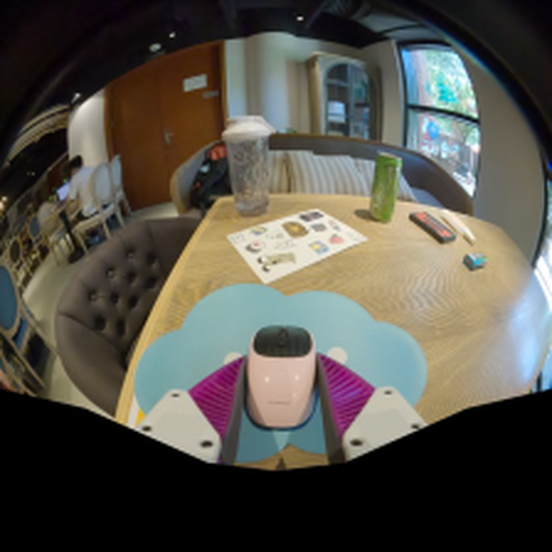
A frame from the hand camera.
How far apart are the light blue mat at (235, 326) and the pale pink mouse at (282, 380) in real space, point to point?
approx. 12.5 cm
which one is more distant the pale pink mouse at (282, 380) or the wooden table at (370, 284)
the wooden table
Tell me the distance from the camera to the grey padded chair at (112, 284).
approx. 48.7 cm
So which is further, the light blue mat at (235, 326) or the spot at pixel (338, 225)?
the spot at pixel (338, 225)
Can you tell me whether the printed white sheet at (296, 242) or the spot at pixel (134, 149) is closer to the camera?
the printed white sheet at (296, 242)
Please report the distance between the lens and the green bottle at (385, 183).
approx. 37.0 cm
